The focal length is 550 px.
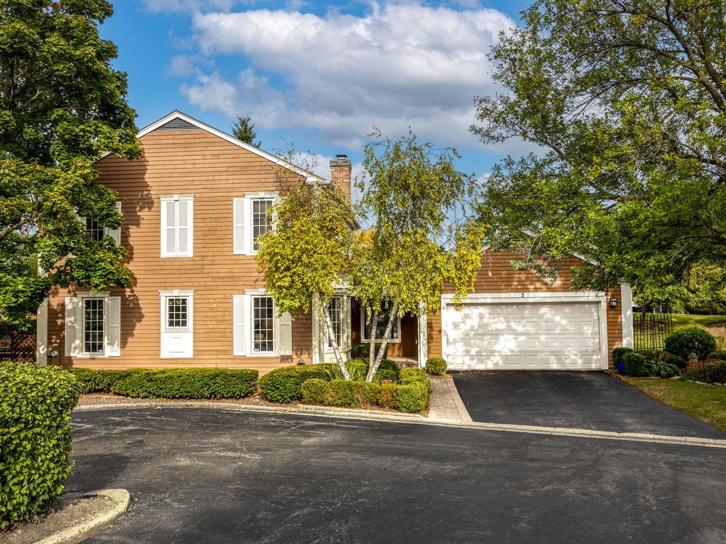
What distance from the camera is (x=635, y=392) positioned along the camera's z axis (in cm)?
1597

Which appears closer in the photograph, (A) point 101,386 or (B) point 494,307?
(A) point 101,386

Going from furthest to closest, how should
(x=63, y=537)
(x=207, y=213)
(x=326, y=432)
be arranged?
(x=207, y=213), (x=326, y=432), (x=63, y=537)

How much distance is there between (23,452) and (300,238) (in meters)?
9.52

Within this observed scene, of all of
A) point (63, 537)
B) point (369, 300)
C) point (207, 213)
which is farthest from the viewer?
point (207, 213)

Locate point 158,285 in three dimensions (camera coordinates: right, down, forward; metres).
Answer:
(-6.61, 0.43, 17.71)

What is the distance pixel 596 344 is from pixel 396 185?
10.4 m

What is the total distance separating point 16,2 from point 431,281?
13.3 metres

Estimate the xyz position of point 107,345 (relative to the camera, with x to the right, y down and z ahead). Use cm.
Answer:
(-825, 238, 1771)

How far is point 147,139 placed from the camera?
1806 centimetres

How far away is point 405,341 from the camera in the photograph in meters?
24.4

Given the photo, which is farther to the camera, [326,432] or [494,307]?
[494,307]

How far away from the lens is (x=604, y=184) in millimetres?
16037

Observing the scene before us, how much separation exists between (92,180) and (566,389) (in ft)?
49.4

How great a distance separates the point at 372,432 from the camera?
1123cm

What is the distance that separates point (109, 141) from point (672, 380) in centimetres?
1818

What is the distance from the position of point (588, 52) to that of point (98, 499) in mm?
16440

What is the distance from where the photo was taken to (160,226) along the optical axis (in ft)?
58.6

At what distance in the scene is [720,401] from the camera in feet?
45.8

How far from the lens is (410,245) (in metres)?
14.4

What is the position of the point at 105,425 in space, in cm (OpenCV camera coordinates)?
(-545, 326, 1162)

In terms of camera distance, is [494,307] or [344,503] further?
[494,307]

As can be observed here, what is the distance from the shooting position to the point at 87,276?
15933mm
